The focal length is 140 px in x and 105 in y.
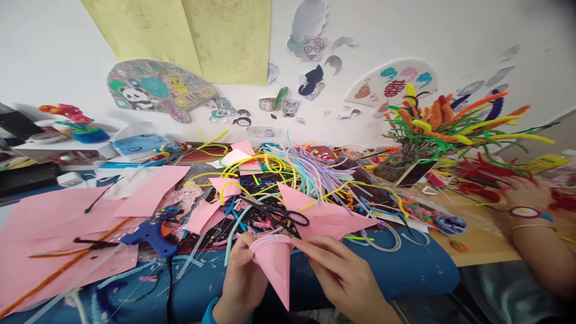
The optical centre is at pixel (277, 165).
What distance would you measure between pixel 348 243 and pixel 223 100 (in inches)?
25.95

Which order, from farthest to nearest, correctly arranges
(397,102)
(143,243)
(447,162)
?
(447,162)
(397,102)
(143,243)

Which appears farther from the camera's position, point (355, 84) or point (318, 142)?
point (318, 142)

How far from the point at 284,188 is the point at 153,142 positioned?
51.6cm

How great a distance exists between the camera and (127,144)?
47.7cm

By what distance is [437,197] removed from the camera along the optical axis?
524 millimetres

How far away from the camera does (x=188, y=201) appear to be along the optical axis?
14.46 inches

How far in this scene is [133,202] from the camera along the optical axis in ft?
1.149

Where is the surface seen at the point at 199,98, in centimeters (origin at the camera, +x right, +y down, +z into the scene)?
(-26.0, -29.5, 47.3)

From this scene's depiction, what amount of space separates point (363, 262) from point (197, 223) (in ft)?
1.042

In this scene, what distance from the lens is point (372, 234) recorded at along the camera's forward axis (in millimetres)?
341

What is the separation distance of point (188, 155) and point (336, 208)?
0.580 meters

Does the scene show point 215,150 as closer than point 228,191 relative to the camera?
No

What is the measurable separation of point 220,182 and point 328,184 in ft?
1.021

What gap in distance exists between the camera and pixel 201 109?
1.695 ft

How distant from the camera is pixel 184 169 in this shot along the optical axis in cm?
45.6

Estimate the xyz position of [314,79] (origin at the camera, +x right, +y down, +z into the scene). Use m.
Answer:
(0.120, -0.373, 0.464)

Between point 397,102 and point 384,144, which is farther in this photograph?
point 384,144

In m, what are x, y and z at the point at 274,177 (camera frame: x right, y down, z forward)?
(-0.009, 0.051, 0.475)

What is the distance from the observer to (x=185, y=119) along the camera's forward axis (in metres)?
0.537

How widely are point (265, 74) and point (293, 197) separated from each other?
1.632 feet

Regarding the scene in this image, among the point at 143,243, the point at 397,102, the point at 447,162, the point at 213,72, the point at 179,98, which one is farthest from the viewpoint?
the point at 447,162

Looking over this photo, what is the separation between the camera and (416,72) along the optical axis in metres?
0.473
